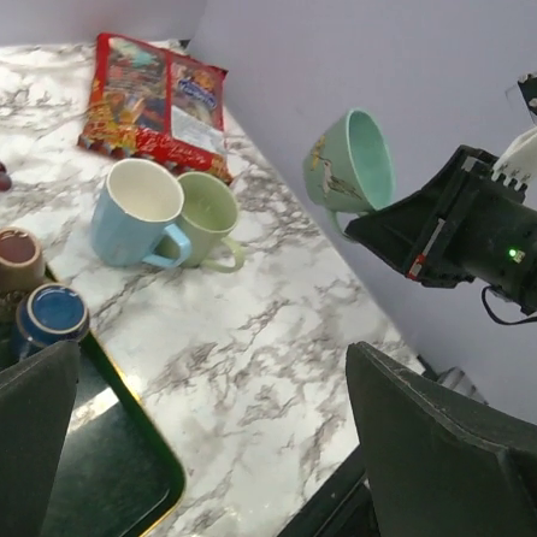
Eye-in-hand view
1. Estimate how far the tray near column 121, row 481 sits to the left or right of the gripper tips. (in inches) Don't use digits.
Left by four inches.
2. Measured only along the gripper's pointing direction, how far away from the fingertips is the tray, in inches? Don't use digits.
Three inches.
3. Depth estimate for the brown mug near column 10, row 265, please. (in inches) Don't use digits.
Sixteen inches.
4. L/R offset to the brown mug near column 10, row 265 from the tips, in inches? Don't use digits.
Left by seven inches.
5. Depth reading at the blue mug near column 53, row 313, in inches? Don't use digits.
Sixteen inches.
